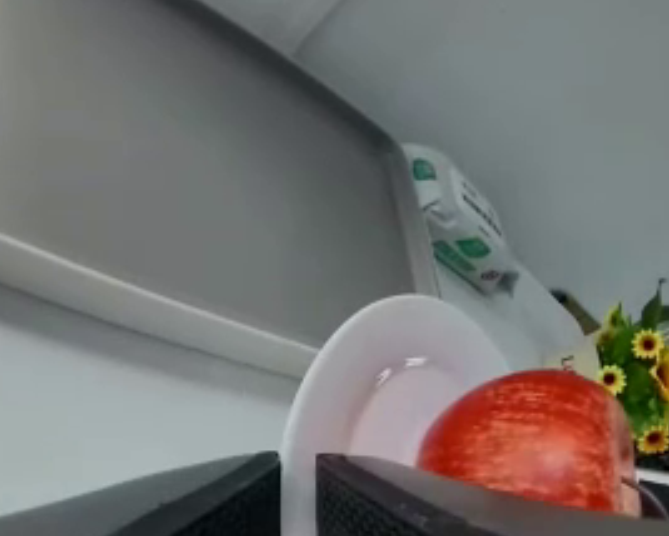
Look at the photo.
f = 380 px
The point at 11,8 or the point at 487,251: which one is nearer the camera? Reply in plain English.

It looks like the point at 11,8 is nearer.

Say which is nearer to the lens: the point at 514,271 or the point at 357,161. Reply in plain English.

The nearer one is the point at 357,161.

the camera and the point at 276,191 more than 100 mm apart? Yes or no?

Yes.

